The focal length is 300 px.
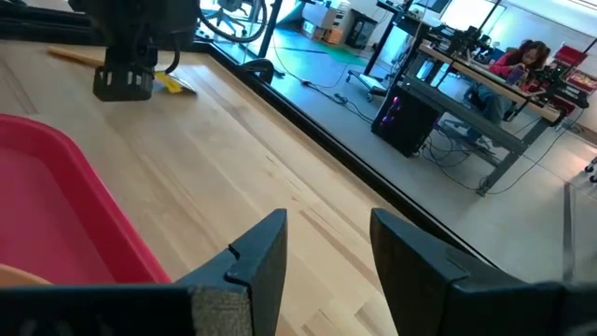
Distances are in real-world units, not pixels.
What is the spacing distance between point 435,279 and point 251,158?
33.8 cm

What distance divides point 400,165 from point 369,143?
13.70 inches

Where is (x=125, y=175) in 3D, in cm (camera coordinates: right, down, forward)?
(-17.2, 0.5, 28.8)

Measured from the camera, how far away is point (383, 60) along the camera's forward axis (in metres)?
4.714

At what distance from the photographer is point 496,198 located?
2.842m

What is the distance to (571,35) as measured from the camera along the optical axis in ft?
11.321

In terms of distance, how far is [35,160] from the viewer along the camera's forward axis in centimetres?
25.6

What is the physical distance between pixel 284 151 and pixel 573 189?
4.889 metres

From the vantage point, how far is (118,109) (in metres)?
0.364

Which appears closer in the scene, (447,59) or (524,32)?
(447,59)

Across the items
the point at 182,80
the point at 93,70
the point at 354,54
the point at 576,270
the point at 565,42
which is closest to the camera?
the point at 93,70

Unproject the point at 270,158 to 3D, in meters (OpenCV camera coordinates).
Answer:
(-0.045, -0.016, 0.402)

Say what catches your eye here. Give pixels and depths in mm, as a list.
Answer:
- person [527,56]: 3182 mm

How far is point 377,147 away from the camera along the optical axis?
2.785 metres

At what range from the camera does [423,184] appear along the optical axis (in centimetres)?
254.2

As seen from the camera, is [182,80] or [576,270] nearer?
[182,80]

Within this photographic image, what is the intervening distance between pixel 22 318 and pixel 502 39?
4.786 metres

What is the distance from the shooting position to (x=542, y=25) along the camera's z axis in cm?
356.4
